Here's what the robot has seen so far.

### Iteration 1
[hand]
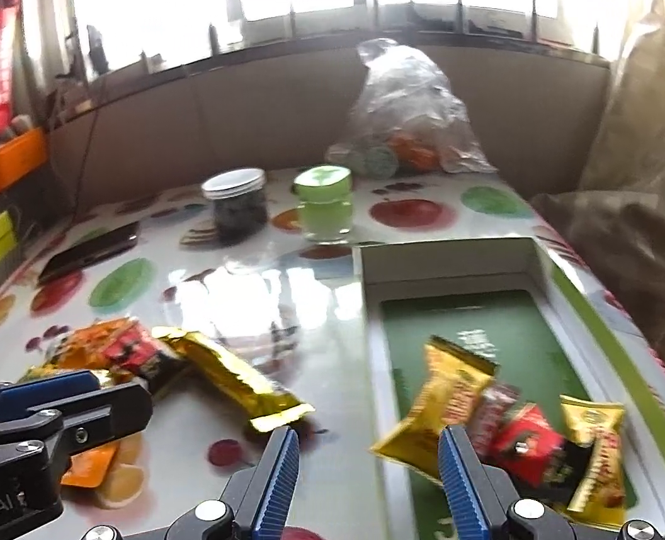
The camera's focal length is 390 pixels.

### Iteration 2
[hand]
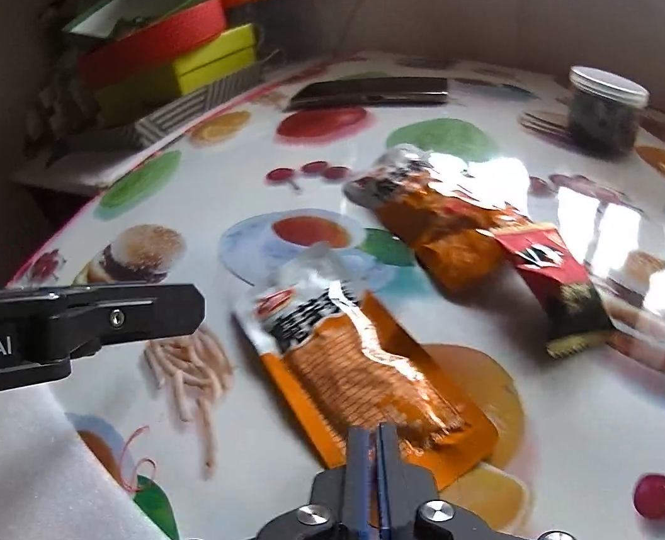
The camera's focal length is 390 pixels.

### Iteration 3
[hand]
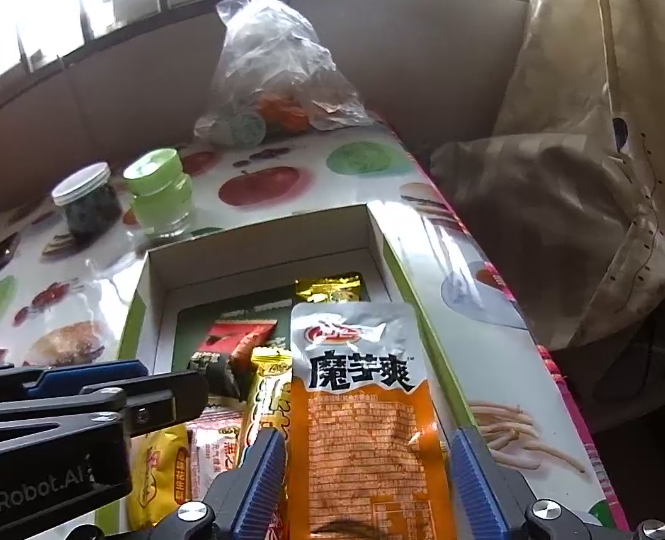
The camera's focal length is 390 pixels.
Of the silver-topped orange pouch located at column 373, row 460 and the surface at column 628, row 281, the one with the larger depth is the surface at column 628, row 281.
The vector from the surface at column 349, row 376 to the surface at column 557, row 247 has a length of 0.437 meters.
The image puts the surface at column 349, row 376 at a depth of 0.137 meters.
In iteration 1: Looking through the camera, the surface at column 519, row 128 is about 0.611 meters away.
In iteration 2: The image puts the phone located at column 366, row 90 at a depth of 0.372 meters.
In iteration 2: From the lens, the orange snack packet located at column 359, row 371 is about 0.136 meters away.
